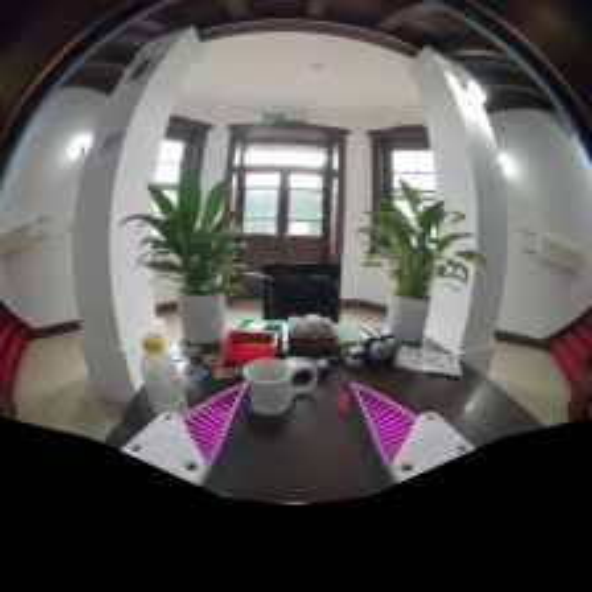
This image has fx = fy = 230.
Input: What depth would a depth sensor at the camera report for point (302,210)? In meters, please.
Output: 3.634 m
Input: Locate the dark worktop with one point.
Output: (292,455)
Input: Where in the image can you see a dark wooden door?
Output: (286,207)
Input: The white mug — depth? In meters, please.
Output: 0.371 m
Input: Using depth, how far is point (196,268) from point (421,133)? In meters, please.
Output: 3.537 m
